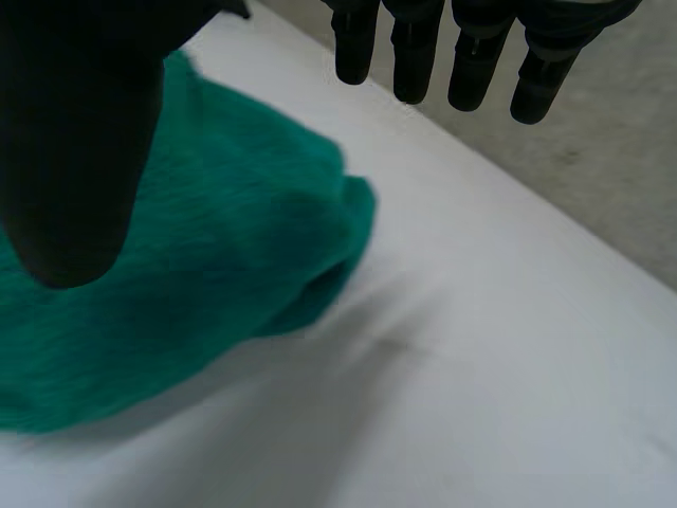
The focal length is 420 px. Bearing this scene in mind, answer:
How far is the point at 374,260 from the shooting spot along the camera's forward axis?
322 mm

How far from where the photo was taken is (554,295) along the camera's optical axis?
40.6cm

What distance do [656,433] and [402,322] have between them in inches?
8.35

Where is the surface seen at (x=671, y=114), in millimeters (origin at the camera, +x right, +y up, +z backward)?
(438, 177, -538)

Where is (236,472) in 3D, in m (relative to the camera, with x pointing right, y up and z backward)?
(-0.040, -0.090, -0.167)

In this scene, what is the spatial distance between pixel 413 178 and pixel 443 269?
16.4 cm

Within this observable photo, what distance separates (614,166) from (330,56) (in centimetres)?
50.6

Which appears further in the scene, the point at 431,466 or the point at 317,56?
the point at 317,56

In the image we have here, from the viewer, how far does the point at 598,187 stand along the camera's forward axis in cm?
60.9

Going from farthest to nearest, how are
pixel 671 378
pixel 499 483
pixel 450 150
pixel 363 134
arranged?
pixel 450 150
pixel 363 134
pixel 671 378
pixel 499 483

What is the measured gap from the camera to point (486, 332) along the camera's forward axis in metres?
0.310

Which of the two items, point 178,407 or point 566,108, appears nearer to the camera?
point 178,407

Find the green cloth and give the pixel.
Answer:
(191, 296)

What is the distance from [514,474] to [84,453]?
8.21 inches

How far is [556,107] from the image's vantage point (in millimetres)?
611

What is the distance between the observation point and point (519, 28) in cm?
61.1

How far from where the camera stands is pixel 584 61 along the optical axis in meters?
0.577

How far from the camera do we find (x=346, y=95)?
24.63 inches
